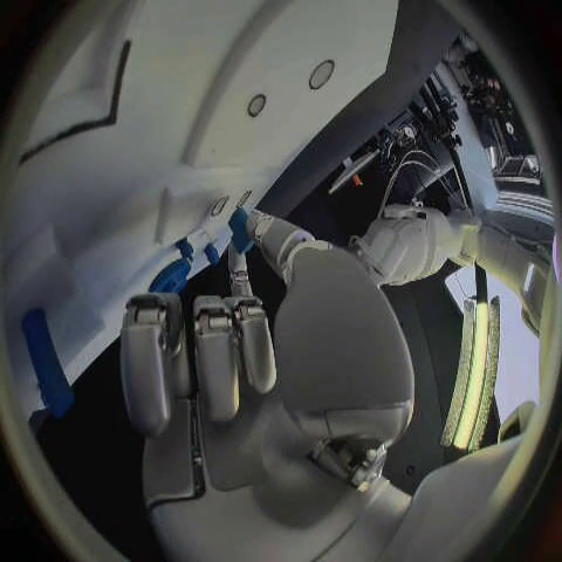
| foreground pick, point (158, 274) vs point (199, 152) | point (199, 152) |
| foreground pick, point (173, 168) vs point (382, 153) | point (173, 168) |
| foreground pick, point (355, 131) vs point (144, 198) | point (144, 198) |
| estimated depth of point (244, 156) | 10 centimeters |
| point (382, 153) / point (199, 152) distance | 159 centimeters |
